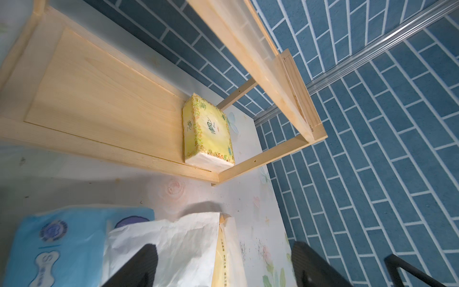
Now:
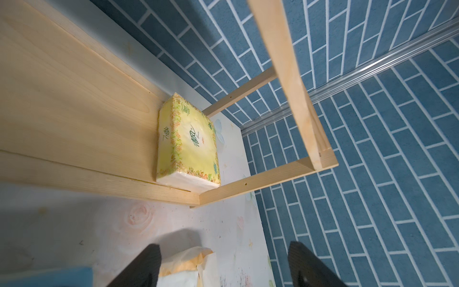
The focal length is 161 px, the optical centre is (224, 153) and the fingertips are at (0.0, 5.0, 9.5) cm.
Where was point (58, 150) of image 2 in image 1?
[123, 140]
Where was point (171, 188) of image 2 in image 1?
[196, 168]
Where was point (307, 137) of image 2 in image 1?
[288, 113]
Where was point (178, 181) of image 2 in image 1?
[201, 161]
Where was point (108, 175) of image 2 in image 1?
[154, 157]
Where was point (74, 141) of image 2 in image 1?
[131, 135]
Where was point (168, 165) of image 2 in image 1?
[193, 149]
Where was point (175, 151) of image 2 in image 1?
[197, 137]
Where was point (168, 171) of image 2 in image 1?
[193, 153]
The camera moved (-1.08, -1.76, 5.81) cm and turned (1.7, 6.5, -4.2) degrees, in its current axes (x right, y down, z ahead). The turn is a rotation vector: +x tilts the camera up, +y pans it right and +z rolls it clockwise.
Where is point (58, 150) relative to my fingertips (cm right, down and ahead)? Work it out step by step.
Match in image 1: (123, 140)
Lens distortion: small
With the camera's turn undone = (123, 140) rotated by (-1.7, -6.5, 4.2) degrees = (97, 135)
Parallax in x = 97 - 58 = 39 px
Pixels from centre = 97 - 224 = -127 px
Depth = (focal length × move right - pixels from centre × move ahead) / parallax = (161 × (-1.08) - (-127) × 5.81) / 39 = (-173.88 - (-737.87)) / 39 = 563.99 / 39 = 14.5 cm
Right of the camera = (x - centre x) × depth / focal length = (58 - 224) × 14.5 / 161 = -15.0 cm
Down from the camera = (y - centre y) × depth / focal length = (150 - 153) × 14.5 / 161 = -0.3 cm
Offset = (right, down, depth) - fingertips = (-15.0, -0.3, 14.5) - (0.0, 5.0, 9.5) = (-15.0, -5.3, 5.0) cm
If I closed now, would that point be between the fingertips? no
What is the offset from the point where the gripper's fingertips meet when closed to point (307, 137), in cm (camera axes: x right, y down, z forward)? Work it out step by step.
Match in image 1: (288, 113)
Lens distortion: small
With the camera's turn undone = (288, 113) rotated by (-1.7, -6.5, 4.2) degrees = (270, 123)
Parallax in x = 270 - 307 = -37 px
Pixels from centre = 270 - 224 = 46 px
Depth = (focal length × move right - pixels from centre × move ahead) / parallax = (161 × (-1.08) - 46 × 5.81) / (-37) = (-173.88 - 267.26) / (-37) = -441.14 / (-37) = 11.9 cm
Right of the camera = (x - centre x) × depth / focal length = (307 - 224) × 11.9 / 161 = 6.1 cm
Down from the camera = (y - centre y) × depth / focal length = (137 - 153) × 11.9 / 161 = -1.2 cm
Offset = (right, down, depth) - fingertips = (6.1, -1.2, 11.9) - (0.0, 5.0, 9.5) = (6.1, -6.2, 2.4) cm
If I closed now, would that point be between the fingertips? no
